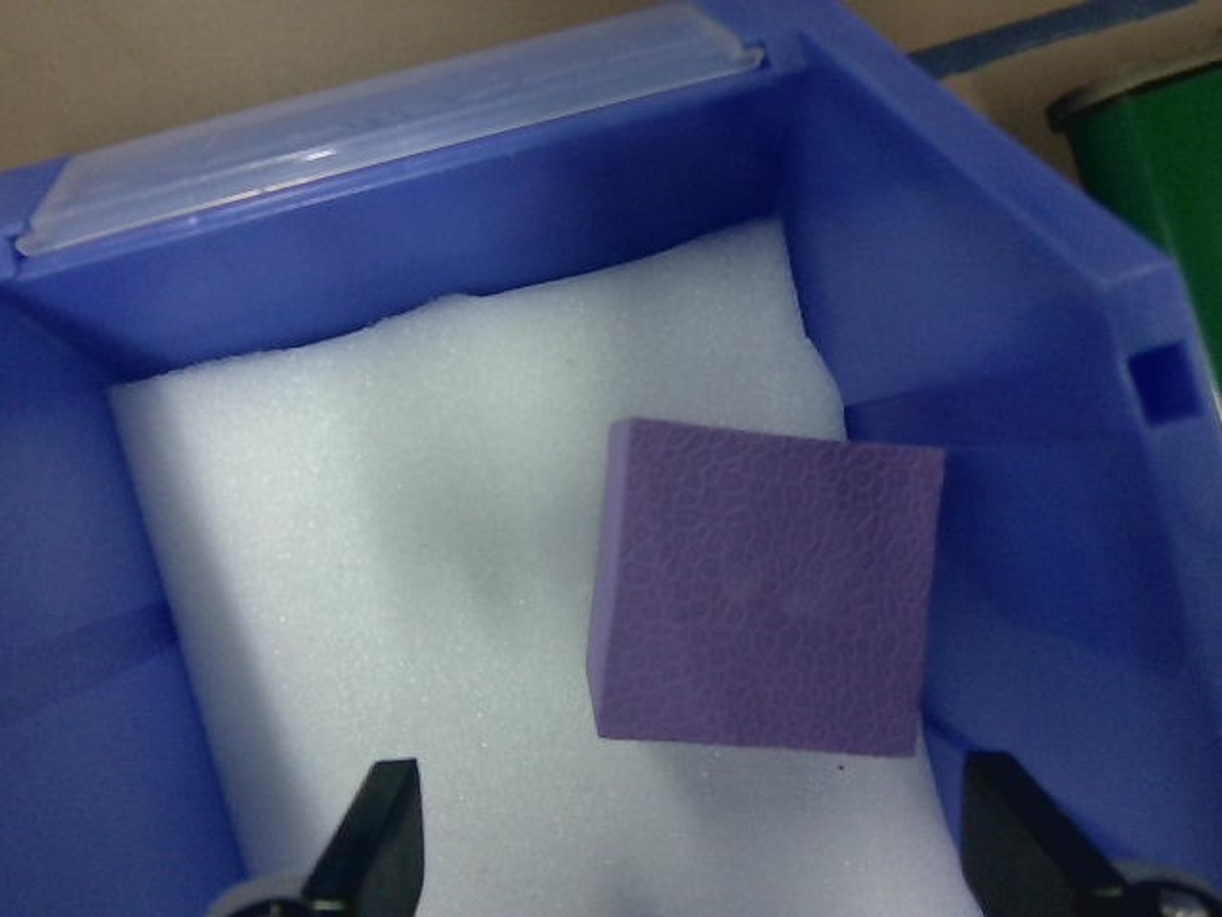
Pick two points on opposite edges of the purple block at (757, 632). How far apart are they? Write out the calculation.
Actual size ≈ 5.8 cm
Opposite edges: (746, 746), (778, 436)
Size in pixels = √((778 - 746)² + (746 - 436)²) = 312 px
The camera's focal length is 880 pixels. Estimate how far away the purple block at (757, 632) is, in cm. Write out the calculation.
Distance from the camera = focal length · actual size / size in pixels = 880 · 5.8 / 312 = 16.4 cm
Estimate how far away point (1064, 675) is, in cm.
15.7
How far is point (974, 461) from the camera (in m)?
0.167
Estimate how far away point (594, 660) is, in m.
0.184
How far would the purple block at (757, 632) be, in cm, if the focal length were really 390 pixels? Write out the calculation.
Distance from the camera = focal length · actual size / size in pixels = 390 · 5.8 / 312 = 7.2 cm
